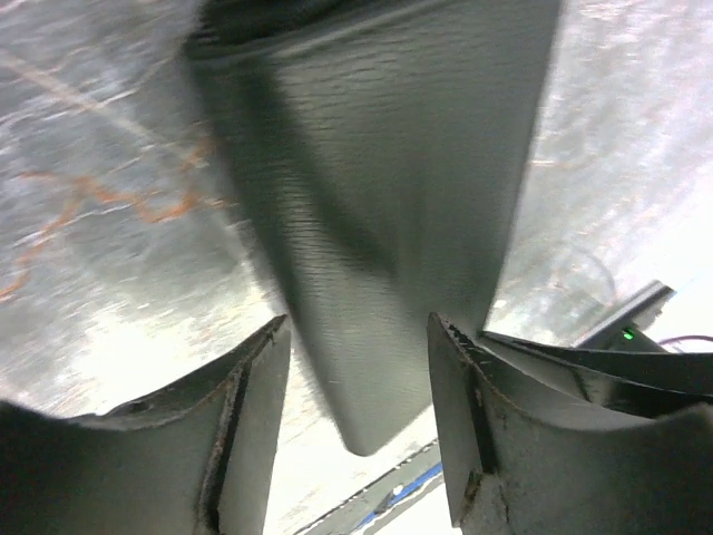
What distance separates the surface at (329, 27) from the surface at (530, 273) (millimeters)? 218 millimeters
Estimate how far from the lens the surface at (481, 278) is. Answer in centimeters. Somewhere near 22.1 centimeters.
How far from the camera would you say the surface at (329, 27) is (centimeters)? The camera is 11.1 centimeters from the surface at (329, 27).
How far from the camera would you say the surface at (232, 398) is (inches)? Around 3.3 inches.
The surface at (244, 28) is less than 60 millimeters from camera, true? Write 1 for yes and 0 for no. 0
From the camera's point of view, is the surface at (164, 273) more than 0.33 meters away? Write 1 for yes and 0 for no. 0
